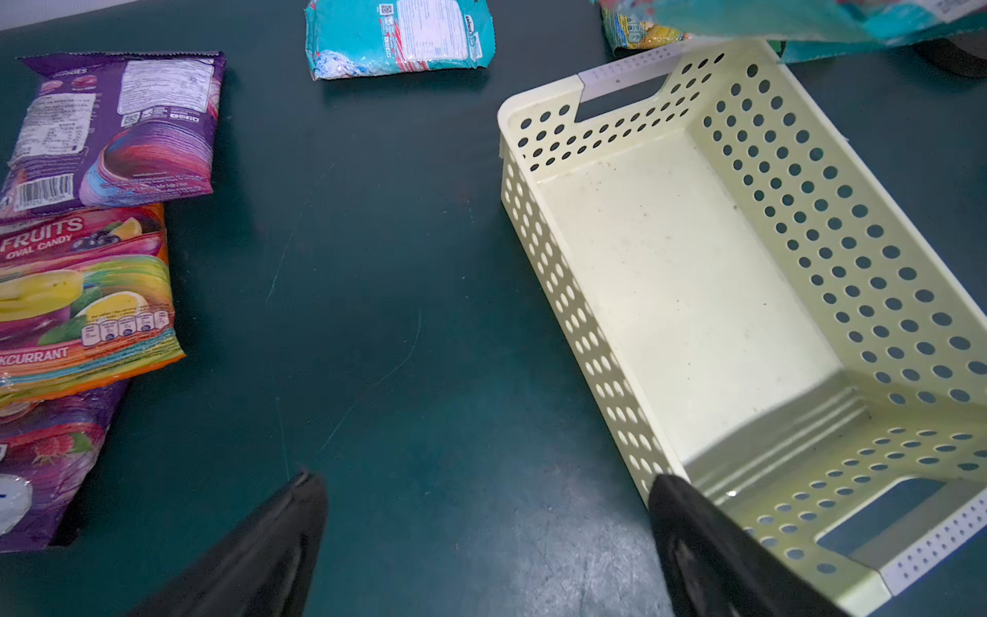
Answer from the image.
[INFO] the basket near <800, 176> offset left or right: 216 mm right
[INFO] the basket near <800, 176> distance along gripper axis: 185 mm
